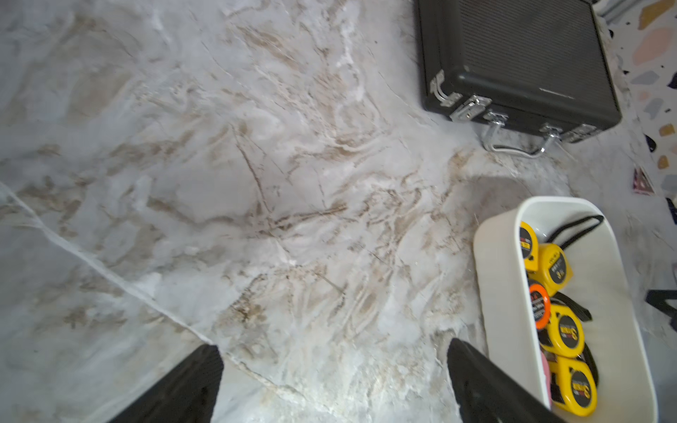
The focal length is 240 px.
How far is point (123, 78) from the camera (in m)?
0.21
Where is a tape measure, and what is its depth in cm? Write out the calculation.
Position in the image: (562, 337)
Opposite edges: (555, 354), (572, 311)
Size in pixels = √((572 − 555)² + (354 − 311)²) = 46 px
True size ≈ 5.6 cm
Depth = focal length × true size ÷ size in pixels = 240 × 5.6 ÷ 46 = 29.2 cm
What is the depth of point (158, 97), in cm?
22.0
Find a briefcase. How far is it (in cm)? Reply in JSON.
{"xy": [516, 69], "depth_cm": 28.3}
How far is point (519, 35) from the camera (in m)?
0.30
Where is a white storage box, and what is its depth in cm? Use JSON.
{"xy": [598, 284], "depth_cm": 29.9}
